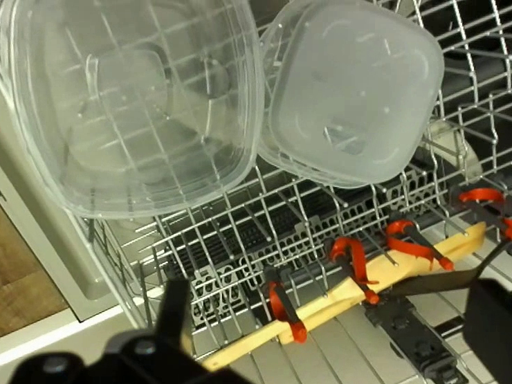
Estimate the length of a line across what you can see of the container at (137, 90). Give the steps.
Physical size ≈ 17.2 cm
Edges: (14, 109), (260, 109)
Apparent size = 260 - 14 = 246 px
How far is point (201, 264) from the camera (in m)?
0.66
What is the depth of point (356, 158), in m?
0.45
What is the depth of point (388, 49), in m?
0.42
